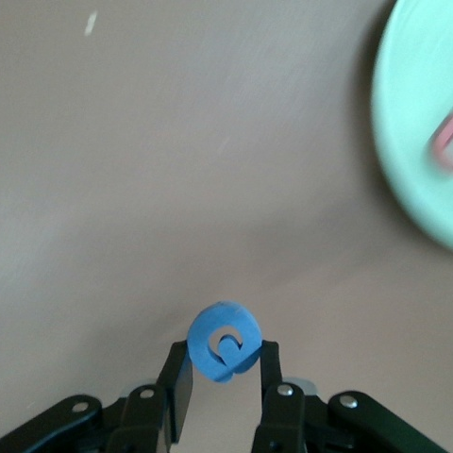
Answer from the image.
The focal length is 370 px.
Can you see whether the round blue letter at 226,342 or the mint green plate at 416,189 is farther from the camera? Format: JSON
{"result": "mint green plate"}

To pick up the round blue letter at 226,342, how wide is it across, in millimetres? No need to be exact. Format: JSON
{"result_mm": 31}

